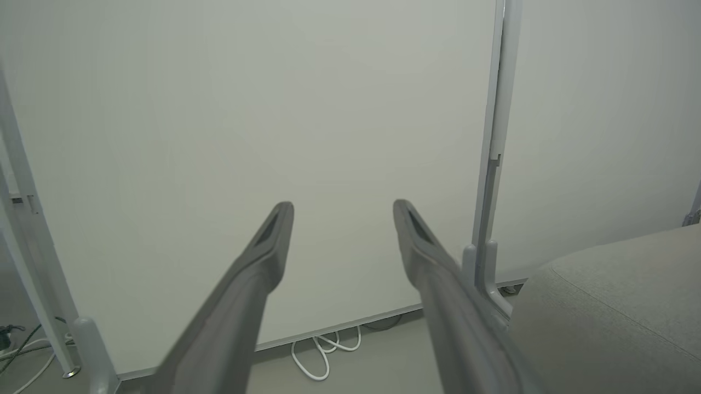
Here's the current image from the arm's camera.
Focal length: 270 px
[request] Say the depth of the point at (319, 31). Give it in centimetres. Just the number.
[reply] 52.1
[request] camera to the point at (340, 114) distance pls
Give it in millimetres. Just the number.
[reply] 575
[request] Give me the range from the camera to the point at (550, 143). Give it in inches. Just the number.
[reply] 30.1
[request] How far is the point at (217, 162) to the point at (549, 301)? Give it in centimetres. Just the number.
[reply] 67.8
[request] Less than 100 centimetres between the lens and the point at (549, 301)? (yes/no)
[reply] Yes.
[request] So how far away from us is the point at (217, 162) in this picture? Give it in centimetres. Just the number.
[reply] 52.8
